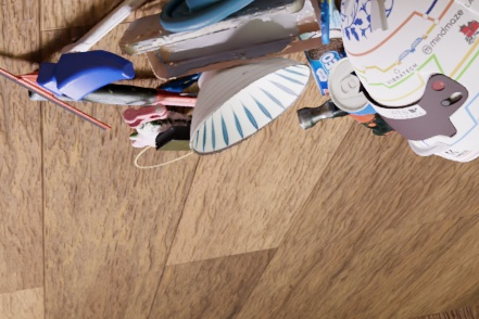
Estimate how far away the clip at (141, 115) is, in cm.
128.8
